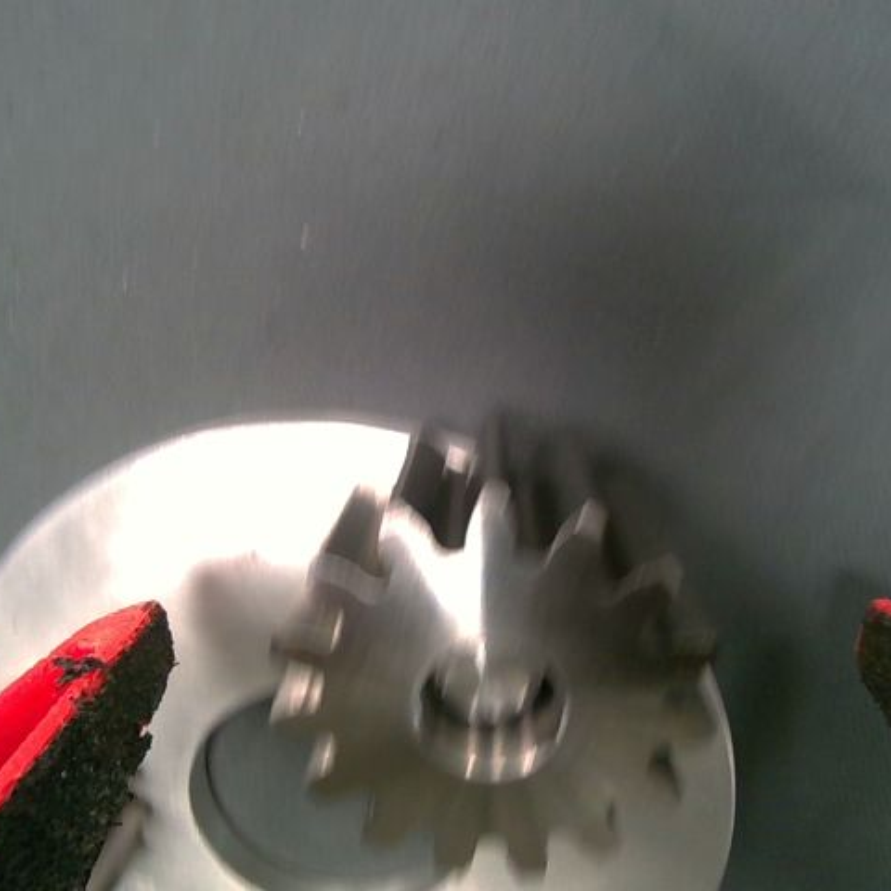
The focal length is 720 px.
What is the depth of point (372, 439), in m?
0.108
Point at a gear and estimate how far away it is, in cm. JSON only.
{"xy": [479, 685], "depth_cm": 8.4}
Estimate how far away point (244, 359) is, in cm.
11.0
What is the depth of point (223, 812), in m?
0.138
